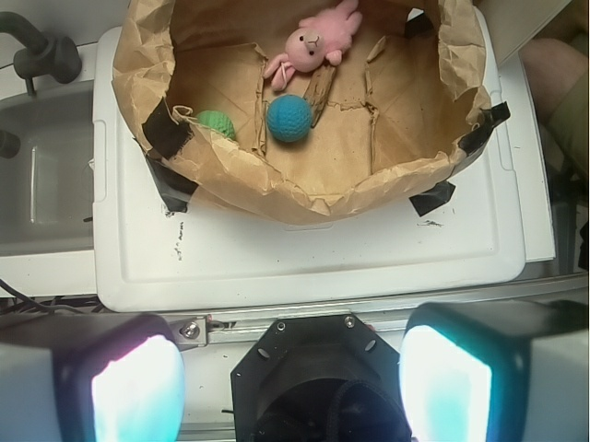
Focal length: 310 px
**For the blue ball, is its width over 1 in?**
Yep.

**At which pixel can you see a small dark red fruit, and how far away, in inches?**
I don't see the small dark red fruit anywhere in the frame.

